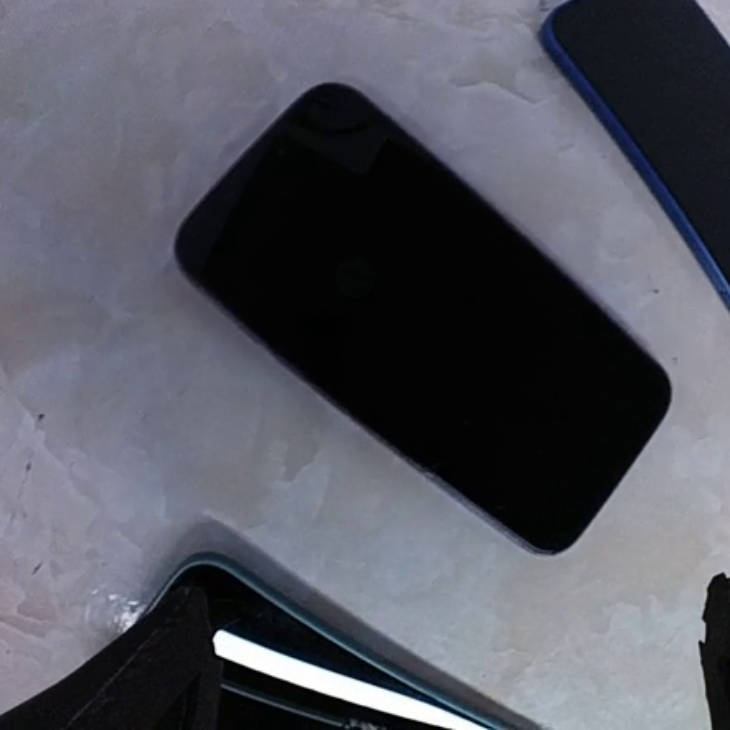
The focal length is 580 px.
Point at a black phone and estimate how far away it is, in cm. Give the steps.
Pixel: (417, 309)
Edges: (349, 415), (512, 227)
Span in the image = √((512 − 349)² + (415 − 227)²) = 249 px
Physical span ≈ 7.0 cm
Distance = focal length × physical span ÷ span in the image = 580 × 7.0 ÷ 249 = 16.3 cm
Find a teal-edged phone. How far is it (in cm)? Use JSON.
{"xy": [301, 664], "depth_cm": 15.1}
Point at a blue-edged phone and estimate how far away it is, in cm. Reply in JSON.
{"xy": [697, 152], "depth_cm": 18.5}
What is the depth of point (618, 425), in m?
0.172
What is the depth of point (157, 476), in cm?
14.8
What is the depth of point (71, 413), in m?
0.143
